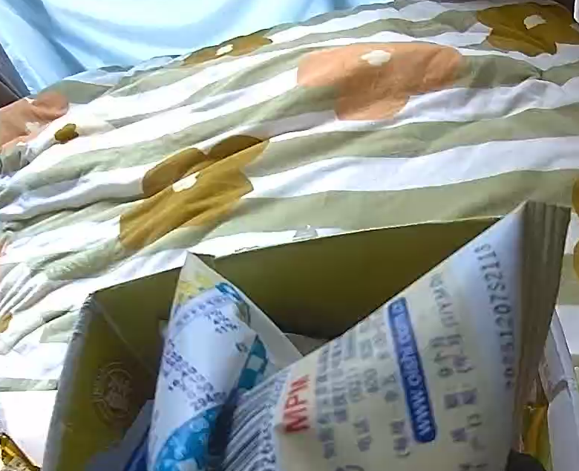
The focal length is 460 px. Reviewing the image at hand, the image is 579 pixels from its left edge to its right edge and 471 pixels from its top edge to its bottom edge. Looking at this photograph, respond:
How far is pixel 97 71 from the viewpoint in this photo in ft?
3.969

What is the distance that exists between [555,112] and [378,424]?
0.708 meters

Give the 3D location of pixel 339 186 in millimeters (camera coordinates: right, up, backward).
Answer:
(72, 71, -654)

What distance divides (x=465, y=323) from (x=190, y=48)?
145.9 centimetres

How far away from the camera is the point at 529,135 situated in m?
0.600

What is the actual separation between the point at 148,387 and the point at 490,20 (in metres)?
0.952

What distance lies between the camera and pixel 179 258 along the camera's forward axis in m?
0.659

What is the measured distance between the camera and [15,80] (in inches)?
51.21

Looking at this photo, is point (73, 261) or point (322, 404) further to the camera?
point (73, 261)

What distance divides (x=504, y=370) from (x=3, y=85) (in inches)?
63.52

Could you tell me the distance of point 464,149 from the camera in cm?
62.8

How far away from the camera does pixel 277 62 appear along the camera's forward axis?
2.868 ft

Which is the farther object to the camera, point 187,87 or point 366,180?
point 187,87

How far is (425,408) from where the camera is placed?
2.60 inches

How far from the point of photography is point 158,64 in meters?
1.150

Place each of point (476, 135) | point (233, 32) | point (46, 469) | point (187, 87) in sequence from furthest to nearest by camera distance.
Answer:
point (233, 32) → point (187, 87) → point (476, 135) → point (46, 469)

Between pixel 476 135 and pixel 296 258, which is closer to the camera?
pixel 296 258

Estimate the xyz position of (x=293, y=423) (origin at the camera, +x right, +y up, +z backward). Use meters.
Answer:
(0.001, -0.032, -0.074)

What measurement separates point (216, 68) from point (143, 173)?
11.87 inches

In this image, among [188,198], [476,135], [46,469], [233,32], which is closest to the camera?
[46,469]

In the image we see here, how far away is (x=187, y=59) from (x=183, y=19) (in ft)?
0.900

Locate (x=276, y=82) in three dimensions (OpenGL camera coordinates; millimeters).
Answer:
(-27, 294, -837)

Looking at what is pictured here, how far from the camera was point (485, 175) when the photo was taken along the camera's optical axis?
58.9 cm
